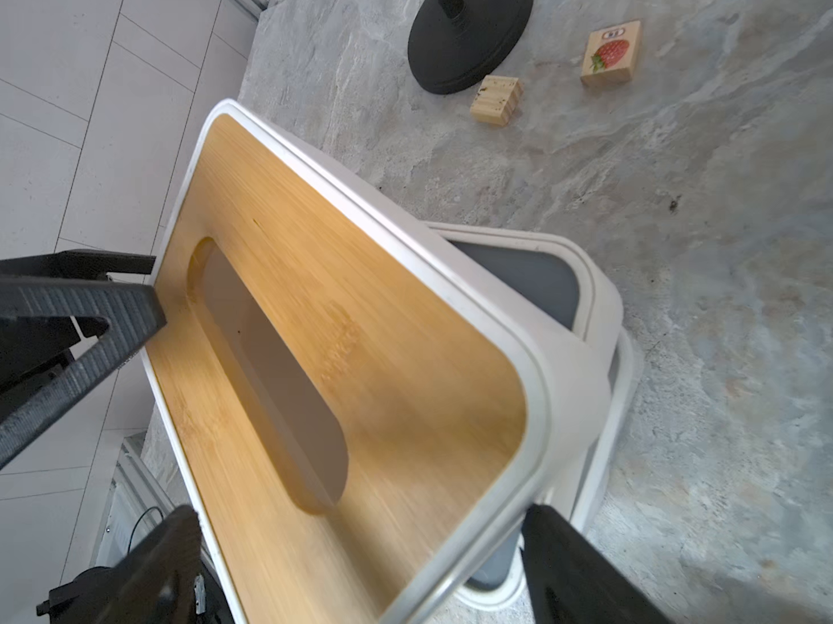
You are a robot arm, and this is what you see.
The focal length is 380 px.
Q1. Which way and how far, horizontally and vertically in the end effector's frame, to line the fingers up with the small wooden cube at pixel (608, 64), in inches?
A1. Right by 6.5 in and up by 4.2 in.

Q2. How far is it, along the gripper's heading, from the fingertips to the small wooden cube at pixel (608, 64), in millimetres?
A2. 238 mm.

